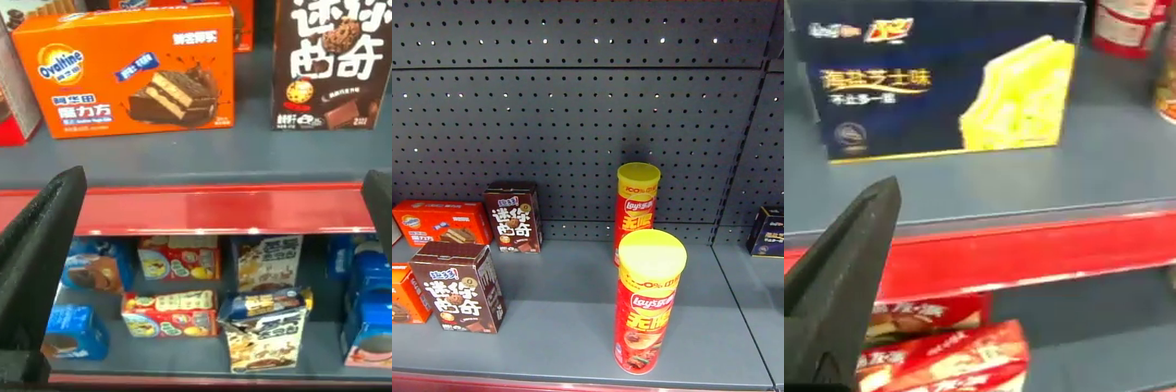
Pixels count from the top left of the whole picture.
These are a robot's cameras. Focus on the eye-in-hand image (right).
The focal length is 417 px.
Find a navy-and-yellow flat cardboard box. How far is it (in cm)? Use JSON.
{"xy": [933, 85], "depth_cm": 26.5}
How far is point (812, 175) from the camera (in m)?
0.268
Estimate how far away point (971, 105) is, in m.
0.285
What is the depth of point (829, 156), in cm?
27.4
